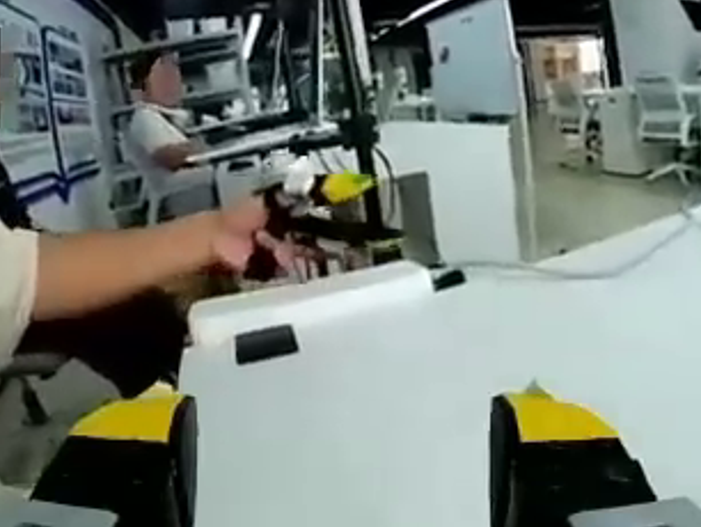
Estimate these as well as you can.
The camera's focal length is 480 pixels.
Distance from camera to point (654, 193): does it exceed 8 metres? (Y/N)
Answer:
N
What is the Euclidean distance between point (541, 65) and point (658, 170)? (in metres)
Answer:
1.99
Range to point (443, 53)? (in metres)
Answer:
2.66
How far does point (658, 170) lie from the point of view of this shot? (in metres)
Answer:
3.27
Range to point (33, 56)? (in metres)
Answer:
2.43
